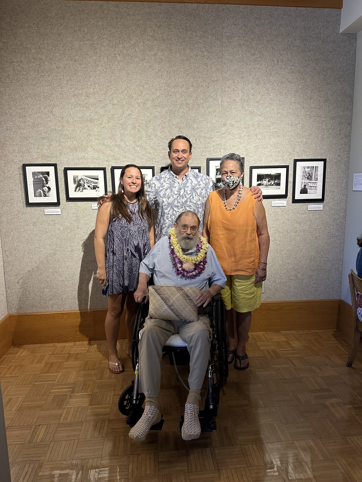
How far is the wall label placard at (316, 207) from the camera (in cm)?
380.1
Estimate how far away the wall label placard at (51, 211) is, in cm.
353.7
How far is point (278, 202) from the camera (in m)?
3.734
